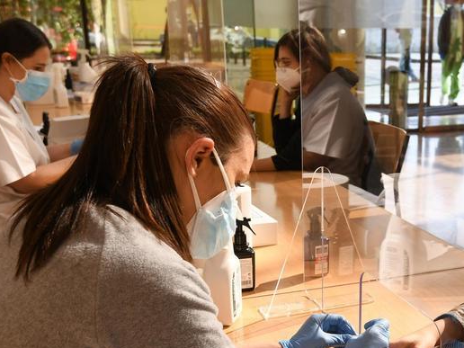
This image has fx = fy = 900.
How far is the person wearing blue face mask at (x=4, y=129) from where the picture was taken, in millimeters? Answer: 2384
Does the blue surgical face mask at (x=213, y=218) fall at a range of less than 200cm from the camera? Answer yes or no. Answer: Yes.
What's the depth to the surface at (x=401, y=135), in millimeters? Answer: 1578
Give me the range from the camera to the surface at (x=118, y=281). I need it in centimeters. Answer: 94.5
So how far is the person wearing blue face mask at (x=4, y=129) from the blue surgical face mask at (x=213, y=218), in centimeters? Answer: 135.5
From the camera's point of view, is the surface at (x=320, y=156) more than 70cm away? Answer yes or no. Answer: Yes.
